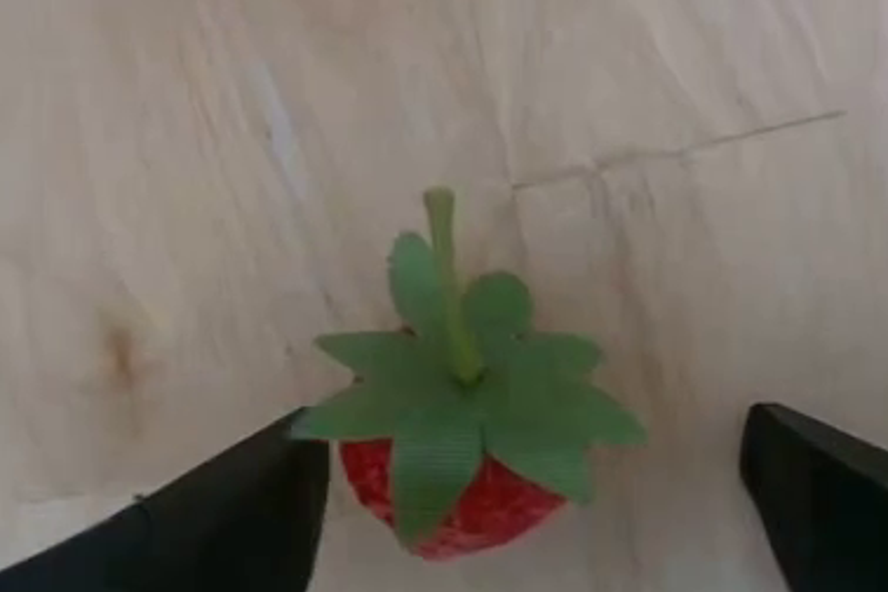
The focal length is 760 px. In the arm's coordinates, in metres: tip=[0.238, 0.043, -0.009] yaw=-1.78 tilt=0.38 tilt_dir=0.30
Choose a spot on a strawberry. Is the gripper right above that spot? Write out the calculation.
Strawberry: at (468, 419)
Going straight down, the gripper lands at: (537, 434)
Offset right in the image ≈ -0.007 m
Offset up in the image ≈ 0.005 m
Image right, in the arm's axes = (cos(yaw), sin(yaw)) = (cos(-1.78), sin(-1.78)) = (-0.208, -0.978)
Image up, in the arm's axes = (-sin(yaw), cos(yaw)) = (0.978, -0.208)
Move = offset right × image right + offset up × image up = -0.007 × (-0.208, -0.978) + 0.005 × (0.978, -0.208) = (0.006, 0.006) m
Goal = tip + move = (0.238, 0.043) + (0.006, 0.006) = (0.244, 0.049) m
Length of the move = √(0.006² + 0.006²) = 0.008 m
Lined up (within 0.02 m)? 0.008 < 0.02, so yes
